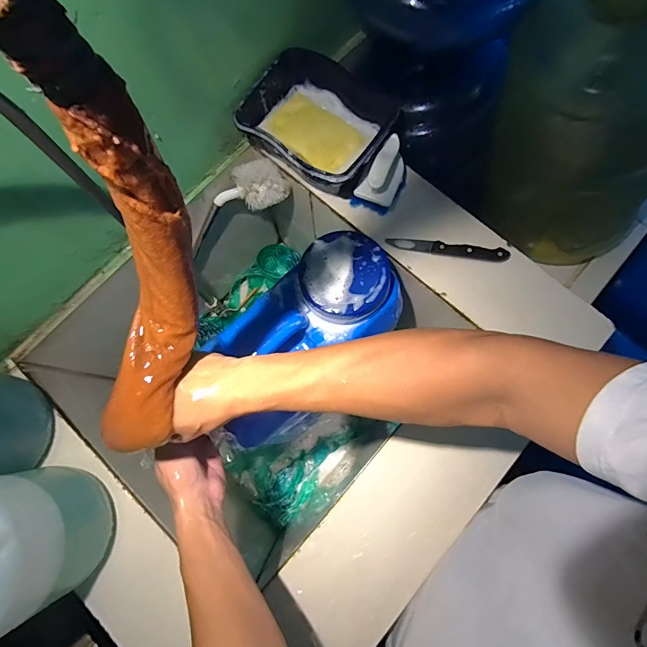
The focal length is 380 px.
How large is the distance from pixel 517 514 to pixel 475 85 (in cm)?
62.0

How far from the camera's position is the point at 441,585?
363 mm

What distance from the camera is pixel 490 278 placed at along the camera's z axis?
1.849 ft

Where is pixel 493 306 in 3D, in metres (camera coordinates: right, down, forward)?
(0.249, -0.025, 0.562)

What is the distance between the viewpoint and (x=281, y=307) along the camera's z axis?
538mm

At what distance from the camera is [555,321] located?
0.547 m

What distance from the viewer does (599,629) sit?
21.1 centimetres

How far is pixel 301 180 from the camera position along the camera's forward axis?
0.612 m

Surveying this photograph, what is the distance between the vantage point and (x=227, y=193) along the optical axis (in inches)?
25.72

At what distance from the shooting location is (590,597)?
226 mm

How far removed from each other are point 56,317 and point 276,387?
0.455 m

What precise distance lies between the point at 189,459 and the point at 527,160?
2.136 feet

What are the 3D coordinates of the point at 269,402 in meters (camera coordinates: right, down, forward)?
(-0.045, 0.066, 0.321)

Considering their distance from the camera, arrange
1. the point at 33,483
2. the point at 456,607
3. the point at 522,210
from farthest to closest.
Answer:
1. the point at 522,210
2. the point at 33,483
3. the point at 456,607

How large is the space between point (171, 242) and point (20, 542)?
328 millimetres

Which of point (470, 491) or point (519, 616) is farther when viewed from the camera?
point (470, 491)

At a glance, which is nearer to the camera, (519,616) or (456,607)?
(519,616)

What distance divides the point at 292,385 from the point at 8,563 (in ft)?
0.989

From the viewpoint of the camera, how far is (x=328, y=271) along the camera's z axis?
0.506 meters

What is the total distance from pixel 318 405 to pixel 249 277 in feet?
2.198

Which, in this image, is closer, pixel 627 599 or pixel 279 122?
pixel 627 599

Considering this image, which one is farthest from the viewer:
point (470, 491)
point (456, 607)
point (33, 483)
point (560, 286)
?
point (560, 286)

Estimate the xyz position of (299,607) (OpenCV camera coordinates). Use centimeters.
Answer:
(-3.0, 34.7, 47.0)
